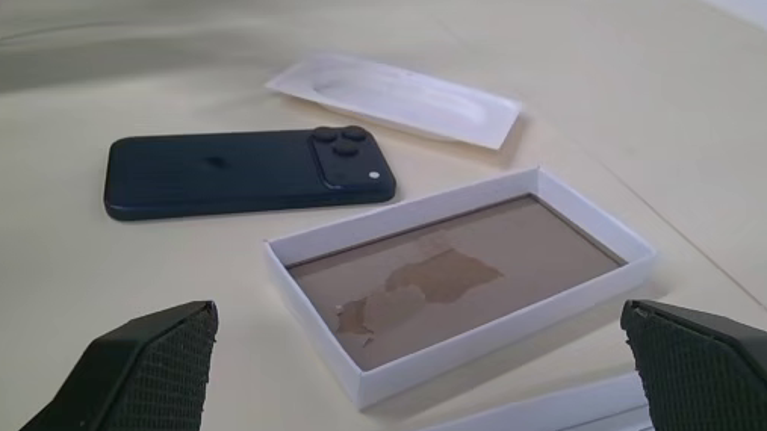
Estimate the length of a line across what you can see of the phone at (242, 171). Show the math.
Actual size: about 15.7 cm
Edges: (106, 180), (387, 162)
Apparent size = sqrt((387 - 106)^2 + (180 - 162)^2) = 282 px
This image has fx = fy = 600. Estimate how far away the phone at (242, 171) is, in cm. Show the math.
Depth = focal length * actual size / apparent size = 600 * 15.7 / 282 = 33.4 cm
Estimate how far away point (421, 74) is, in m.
0.455
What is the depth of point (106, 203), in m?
0.305
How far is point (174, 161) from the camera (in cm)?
33.6
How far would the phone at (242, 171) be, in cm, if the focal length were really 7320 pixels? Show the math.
Depth = focal length * actual size / apparent size = 7320 * 15.7 / 282 = 407.5 cm
